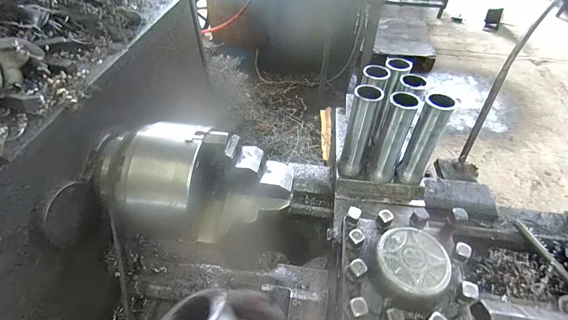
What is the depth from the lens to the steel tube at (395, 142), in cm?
57.4
